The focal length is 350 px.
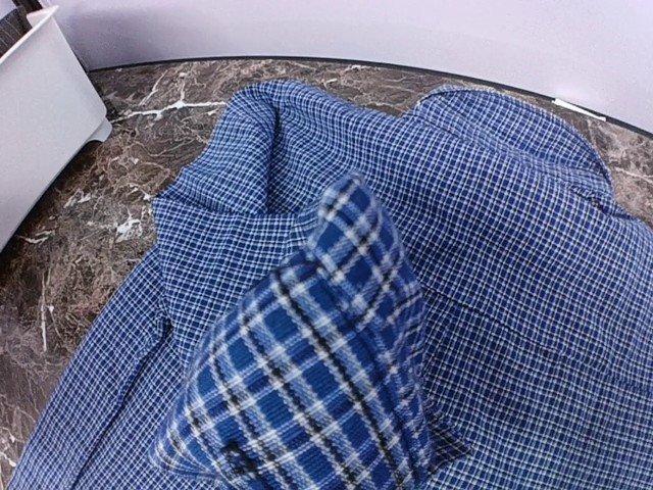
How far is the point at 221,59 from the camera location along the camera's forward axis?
42.4 centimetres

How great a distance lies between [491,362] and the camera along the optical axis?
0.184 metres

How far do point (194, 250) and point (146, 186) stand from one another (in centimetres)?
12.7

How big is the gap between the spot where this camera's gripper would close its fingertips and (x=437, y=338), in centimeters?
12.3

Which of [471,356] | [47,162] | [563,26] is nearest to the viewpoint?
[471,356]

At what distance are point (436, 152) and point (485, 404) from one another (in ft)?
0.533

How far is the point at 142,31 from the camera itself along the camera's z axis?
408mm

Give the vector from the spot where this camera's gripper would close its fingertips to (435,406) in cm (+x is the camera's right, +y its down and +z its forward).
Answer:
(6.7, 4.0, 8.4)

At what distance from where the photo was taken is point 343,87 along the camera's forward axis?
1.041 ft

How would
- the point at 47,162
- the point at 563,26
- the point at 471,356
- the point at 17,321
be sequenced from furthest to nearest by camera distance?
1. the point at 47,162
2. the point at 17,321
3. the point at 563,26
4. the point at 471,356

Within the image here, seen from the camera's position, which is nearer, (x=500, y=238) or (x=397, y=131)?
(x=500, y=238)

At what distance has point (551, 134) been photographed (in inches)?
9.00

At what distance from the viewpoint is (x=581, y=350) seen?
0.171 m

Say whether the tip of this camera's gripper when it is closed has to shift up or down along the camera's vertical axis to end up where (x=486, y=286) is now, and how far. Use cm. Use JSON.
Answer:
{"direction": "up", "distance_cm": 2.6}

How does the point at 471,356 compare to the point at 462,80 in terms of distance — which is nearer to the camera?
the point at 471,356

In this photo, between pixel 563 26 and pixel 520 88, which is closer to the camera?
pixel 563 26

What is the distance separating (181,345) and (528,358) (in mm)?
218

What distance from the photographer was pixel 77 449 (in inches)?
7.58

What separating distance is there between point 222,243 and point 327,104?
0.135 meters

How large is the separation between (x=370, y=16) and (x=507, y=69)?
0.501ft

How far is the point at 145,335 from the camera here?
225 millimetres

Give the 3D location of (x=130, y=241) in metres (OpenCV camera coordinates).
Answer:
(-0.165, -0.004, 0.278)

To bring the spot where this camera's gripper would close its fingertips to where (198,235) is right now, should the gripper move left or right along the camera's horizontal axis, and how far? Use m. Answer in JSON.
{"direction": "left", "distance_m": 0.082}

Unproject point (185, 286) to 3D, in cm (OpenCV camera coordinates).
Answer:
(-8.7, 2.7, 21.8)

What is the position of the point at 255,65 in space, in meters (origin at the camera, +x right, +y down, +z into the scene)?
(-0.071, -0.208, 0.364)

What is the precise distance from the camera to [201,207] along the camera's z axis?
0.240 m

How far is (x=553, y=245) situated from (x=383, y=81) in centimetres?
22.0
